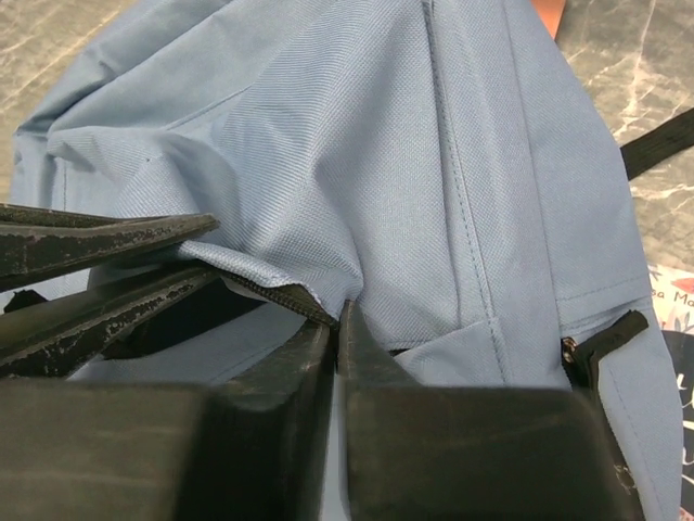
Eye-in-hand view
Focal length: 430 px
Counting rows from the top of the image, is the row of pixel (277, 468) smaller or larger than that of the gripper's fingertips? The row number is larger for pixel (277, 468).
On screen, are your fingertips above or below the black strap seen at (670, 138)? In the image, the fingertips are below the black strap seen at (670, 138).
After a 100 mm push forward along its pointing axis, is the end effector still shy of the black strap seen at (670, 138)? yes
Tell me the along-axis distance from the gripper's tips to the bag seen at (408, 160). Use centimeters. 5.4 cm along the approach axis.
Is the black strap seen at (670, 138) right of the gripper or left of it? Right, that's it.
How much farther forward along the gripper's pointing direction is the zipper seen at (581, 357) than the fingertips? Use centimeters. 1.1 cm from the fingertips.
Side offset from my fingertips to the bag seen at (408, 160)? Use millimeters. My estimate is 25 mm right.
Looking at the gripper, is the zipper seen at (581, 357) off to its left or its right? Right, that's it.
